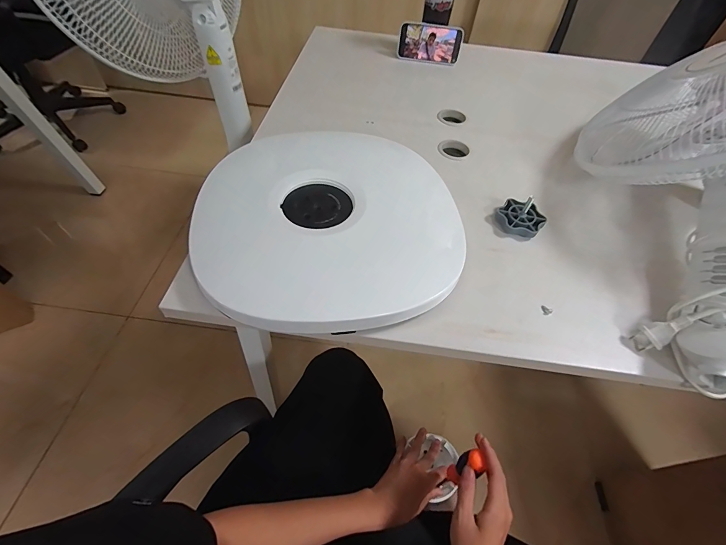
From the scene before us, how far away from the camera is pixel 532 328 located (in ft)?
1.53

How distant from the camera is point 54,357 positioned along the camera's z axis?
1114 mm

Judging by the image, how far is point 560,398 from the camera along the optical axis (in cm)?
107.3

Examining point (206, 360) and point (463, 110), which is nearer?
point (463, 110)

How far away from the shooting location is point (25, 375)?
3.506 ft

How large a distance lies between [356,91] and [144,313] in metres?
1.06

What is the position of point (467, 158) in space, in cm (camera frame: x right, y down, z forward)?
(20.5, -22.3, 68.1)

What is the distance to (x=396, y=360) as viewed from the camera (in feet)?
3.88

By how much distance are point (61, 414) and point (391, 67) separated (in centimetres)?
134.0

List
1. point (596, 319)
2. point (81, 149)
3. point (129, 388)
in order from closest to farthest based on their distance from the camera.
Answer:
point (596, 319), point (129, 388), point (81, 149)

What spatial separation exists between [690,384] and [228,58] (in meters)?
0.95

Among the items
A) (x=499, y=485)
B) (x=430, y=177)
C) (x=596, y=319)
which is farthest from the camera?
(x=430, y=177)

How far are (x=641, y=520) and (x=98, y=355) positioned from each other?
1597 mm

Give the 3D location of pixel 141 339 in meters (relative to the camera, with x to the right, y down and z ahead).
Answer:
(-0.744, 0.224, 1.168)

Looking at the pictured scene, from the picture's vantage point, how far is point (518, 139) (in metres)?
0.72

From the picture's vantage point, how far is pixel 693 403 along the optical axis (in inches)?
35.40

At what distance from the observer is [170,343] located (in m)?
1.14

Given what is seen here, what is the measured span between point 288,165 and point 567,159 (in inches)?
21.50

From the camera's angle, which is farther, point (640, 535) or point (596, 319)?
point (640, 535)

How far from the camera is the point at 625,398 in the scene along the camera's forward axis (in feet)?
3.27

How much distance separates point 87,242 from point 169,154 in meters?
0.58

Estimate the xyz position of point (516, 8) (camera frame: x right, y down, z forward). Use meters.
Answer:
(0.658, -1.132, 1.489)

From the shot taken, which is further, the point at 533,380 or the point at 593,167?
the point at 533,380
